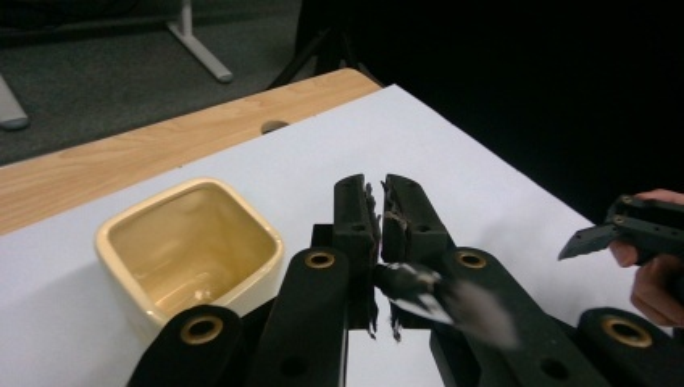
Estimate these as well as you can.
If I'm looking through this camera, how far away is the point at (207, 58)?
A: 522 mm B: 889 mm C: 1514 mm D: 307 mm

C: 1514 mm

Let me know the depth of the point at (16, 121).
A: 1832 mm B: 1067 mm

B: 1067 mm

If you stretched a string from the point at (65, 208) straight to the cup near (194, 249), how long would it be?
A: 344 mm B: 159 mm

B: 159 mm

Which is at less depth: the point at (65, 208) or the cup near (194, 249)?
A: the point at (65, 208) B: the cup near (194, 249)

B: the cup near (194, 249)

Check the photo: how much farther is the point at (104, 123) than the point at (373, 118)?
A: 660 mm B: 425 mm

A: 660 mm

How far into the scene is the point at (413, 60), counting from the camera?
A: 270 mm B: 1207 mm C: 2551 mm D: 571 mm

B: 1207 mm

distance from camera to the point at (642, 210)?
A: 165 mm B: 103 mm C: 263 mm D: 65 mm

C: 263 mm

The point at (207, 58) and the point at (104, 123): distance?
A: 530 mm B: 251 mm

A: 530 mm

